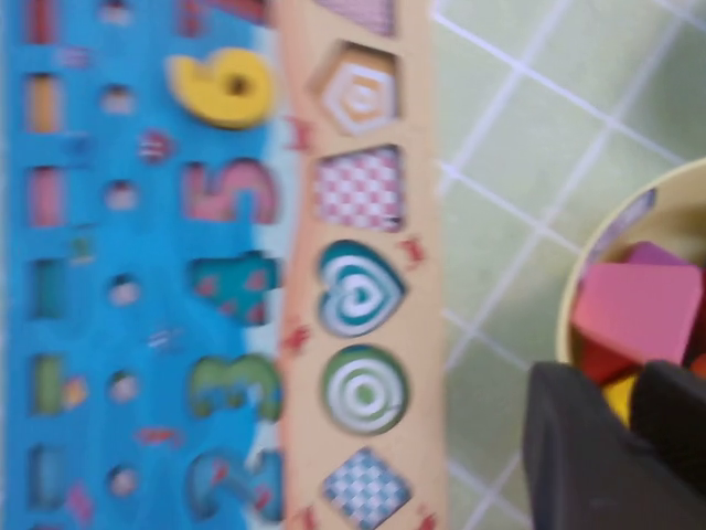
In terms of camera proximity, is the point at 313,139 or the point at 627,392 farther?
the point at 313,139

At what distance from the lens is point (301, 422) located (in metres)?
0.264

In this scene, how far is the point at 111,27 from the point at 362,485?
216 mm

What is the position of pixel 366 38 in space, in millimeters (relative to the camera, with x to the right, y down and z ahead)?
(5, -95, 273)

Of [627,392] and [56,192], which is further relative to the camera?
[56,192]

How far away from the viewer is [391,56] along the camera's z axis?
27.1cm

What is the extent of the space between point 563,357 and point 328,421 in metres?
0.095

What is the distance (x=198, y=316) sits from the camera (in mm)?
275

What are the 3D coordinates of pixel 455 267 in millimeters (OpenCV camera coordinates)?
(39, -2, 264)

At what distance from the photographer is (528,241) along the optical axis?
0.261 meters

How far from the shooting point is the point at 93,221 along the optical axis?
282mm

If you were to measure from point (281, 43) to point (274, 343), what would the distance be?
123mm

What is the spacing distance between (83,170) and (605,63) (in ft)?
0.709

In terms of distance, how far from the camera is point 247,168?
0.275 m

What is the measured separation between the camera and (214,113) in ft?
0.883

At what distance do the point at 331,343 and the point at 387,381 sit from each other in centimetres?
2.7

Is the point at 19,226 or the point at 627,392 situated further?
the point at 19,226

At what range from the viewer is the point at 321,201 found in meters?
0.270

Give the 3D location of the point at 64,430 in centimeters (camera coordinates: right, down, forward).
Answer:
(-12.0, 6.5, 27.9)

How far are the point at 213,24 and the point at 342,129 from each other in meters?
0.071

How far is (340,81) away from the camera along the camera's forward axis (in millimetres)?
273
